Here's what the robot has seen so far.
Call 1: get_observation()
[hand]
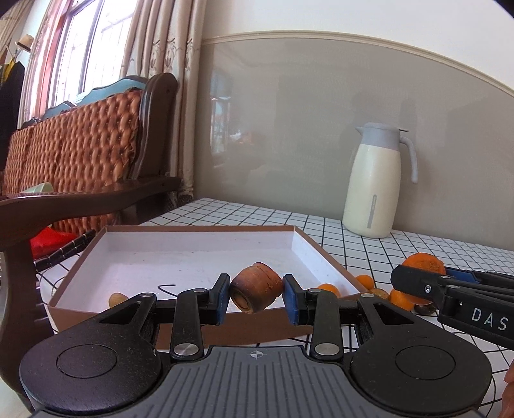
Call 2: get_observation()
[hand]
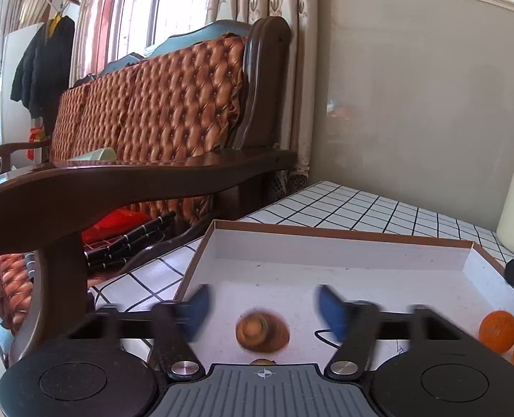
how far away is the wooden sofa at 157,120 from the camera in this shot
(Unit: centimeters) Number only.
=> 67.4
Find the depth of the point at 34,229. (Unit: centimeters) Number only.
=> 20.1
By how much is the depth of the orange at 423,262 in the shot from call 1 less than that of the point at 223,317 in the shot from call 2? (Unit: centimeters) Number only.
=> 6.0
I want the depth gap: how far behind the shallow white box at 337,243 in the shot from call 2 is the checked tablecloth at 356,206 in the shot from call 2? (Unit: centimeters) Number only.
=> 21.2
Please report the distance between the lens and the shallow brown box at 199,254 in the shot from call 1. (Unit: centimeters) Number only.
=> 37.8
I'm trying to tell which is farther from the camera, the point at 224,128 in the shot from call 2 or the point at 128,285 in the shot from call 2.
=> point at 224,128 in the shot from call 2
